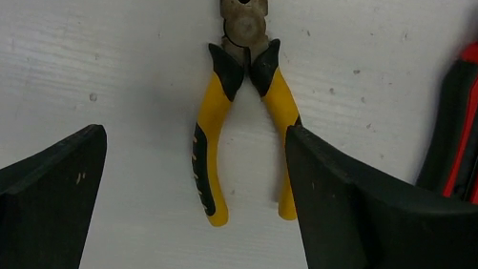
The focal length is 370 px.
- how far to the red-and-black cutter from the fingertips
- 14.8 cm
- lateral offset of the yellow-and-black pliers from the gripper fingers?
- 2.4 cm right
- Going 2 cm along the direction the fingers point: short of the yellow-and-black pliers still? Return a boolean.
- True
